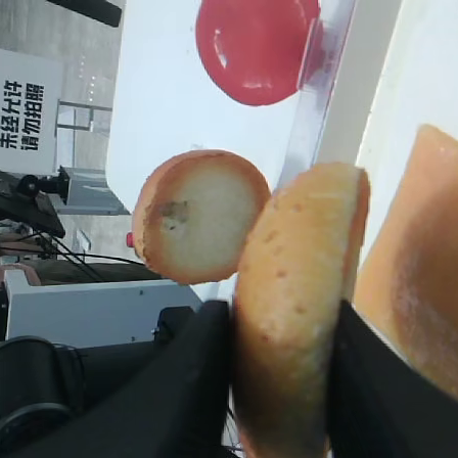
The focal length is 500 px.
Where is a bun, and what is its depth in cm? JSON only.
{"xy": [202, 199], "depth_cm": 31.6}
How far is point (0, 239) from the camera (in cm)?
348.1
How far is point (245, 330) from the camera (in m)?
0.105
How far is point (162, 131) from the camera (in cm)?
53.3
